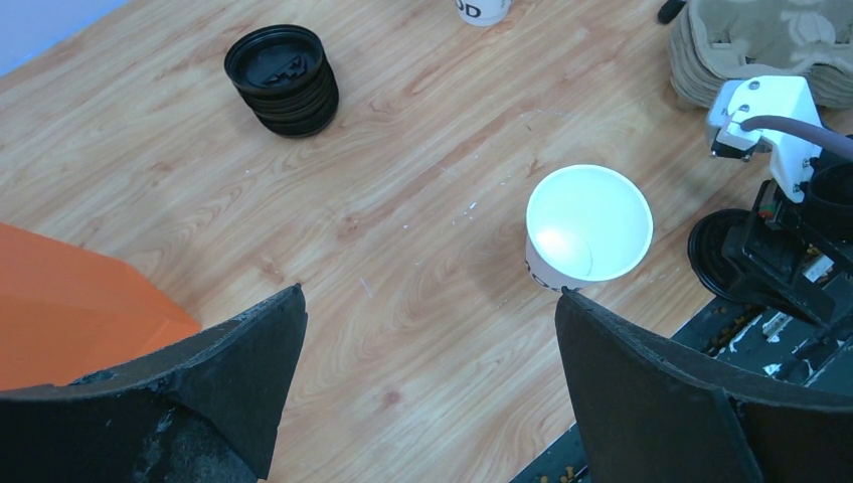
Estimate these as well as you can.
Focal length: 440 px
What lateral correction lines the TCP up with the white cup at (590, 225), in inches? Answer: Estimate: 5.5 in to the right.
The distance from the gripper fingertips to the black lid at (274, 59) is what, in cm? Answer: It's 37.2 cm.
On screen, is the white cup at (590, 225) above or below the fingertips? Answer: In the frame, the white cup at (590, 225) is above the fingertips.
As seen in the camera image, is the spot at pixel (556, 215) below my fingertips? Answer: No.
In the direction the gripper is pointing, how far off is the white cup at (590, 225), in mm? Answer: Something like 175 mm.
